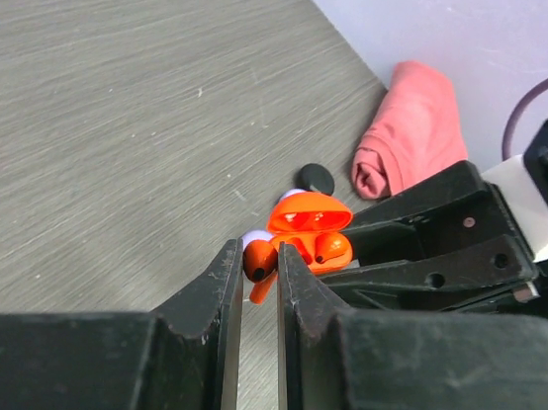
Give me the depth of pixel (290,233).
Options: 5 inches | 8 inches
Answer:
8 inches
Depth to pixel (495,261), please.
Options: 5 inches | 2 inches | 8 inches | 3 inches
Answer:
8 inches
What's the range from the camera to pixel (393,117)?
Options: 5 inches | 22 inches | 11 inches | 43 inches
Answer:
22 inches
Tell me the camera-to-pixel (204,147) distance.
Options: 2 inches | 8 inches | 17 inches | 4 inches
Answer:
17 inches
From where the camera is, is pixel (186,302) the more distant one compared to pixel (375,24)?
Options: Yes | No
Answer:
No
